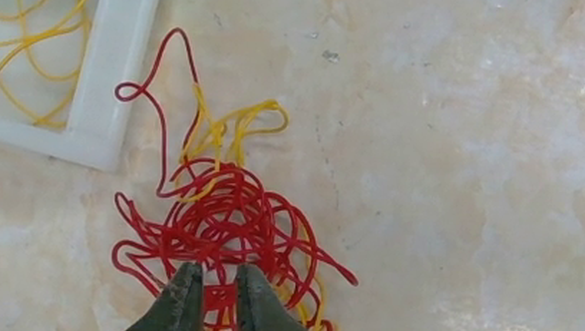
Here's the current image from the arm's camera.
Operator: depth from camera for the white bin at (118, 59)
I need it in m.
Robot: 0.300
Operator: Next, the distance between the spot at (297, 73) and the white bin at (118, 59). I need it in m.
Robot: 0.090
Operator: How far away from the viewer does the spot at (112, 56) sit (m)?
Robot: 0.299
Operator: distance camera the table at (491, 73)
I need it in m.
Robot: 0.306
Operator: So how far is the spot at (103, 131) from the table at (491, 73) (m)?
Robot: 0.186
